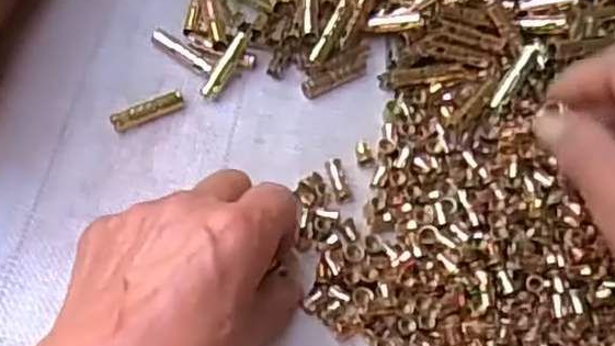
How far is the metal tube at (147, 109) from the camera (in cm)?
37.7
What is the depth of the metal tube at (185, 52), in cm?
39.9
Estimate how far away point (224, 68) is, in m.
0.386
